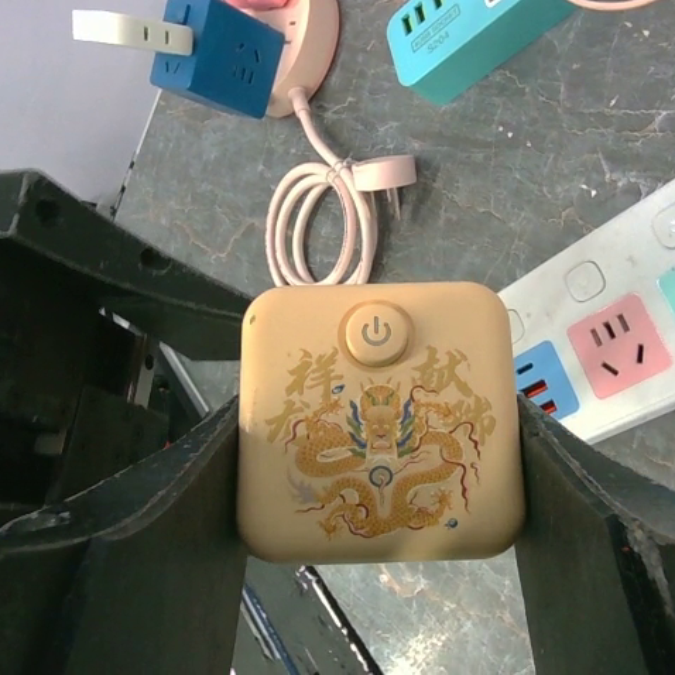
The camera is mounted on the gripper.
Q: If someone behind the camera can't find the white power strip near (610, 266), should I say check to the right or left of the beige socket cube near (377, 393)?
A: Right
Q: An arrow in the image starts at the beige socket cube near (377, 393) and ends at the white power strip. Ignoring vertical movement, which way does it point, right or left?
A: Right
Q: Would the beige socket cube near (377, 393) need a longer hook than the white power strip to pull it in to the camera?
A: No
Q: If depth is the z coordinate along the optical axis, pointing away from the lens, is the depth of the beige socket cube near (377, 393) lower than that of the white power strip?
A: Yes
